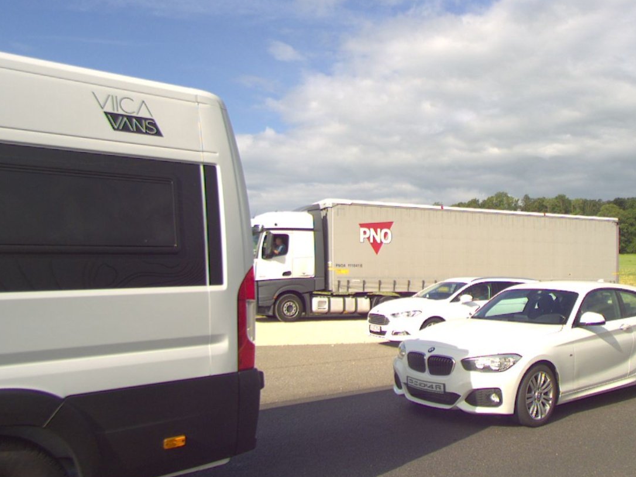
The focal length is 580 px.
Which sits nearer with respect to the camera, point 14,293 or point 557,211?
point 14,293

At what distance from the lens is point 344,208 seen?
20292 millimetres

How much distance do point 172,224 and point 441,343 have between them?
3.47 meters

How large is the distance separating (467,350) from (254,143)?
3.19 metres

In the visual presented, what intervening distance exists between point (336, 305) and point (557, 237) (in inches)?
397

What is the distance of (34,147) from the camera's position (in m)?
2.93

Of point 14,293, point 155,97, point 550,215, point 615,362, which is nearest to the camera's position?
point 14,293

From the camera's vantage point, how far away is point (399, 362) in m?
6.29

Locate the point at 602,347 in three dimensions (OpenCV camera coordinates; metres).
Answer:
(3.19, 1.17, 6.12)

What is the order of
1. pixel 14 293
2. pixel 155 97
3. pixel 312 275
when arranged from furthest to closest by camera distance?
pixel 312 275 > pixel 155 97 > pixel 14 293

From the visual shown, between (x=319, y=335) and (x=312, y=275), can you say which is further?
(x=312, y=275)

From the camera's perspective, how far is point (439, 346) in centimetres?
582

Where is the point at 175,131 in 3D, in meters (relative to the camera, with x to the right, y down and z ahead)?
(-0.77, -0.56, 3.36)

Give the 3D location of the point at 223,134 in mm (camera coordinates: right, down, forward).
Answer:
(-531, -572, 3509)

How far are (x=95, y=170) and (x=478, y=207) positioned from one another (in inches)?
804

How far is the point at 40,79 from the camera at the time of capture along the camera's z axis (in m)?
3.04

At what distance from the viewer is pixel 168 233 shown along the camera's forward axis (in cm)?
328

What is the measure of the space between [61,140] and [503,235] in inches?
835

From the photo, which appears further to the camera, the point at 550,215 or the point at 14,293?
the point at 550,215

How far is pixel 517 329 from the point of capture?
5782 millimetres

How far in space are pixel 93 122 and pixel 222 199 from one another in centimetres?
73

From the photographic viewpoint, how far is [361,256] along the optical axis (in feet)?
67.1

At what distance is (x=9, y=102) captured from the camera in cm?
294
